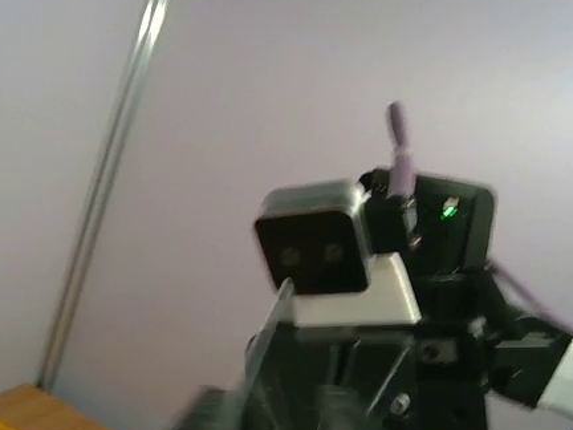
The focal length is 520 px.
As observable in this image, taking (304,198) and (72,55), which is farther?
(72,55)

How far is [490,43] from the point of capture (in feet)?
2.453

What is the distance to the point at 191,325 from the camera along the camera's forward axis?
0.880 metres

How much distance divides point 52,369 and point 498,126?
34.53 inches

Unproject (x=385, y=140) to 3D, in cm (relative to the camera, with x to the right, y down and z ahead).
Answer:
(14.8, -11.2, 78.9)

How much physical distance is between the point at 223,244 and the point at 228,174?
117 millimetres

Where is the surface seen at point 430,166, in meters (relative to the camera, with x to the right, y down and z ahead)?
(0.210, -0.070, 0.769)

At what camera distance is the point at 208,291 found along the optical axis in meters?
0.872

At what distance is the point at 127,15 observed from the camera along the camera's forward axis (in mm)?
860

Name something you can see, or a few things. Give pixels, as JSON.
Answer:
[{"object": "card", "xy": [260, 349]}]

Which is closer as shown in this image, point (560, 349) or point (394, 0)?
point (560, 349)

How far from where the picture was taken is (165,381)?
0.893 metres

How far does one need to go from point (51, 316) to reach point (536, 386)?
86.5 cm

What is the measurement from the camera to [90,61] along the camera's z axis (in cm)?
81.8

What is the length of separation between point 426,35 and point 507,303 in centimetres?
57.1

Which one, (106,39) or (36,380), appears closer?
(106,39)

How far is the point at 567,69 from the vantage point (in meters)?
0.717

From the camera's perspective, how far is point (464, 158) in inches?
29.70
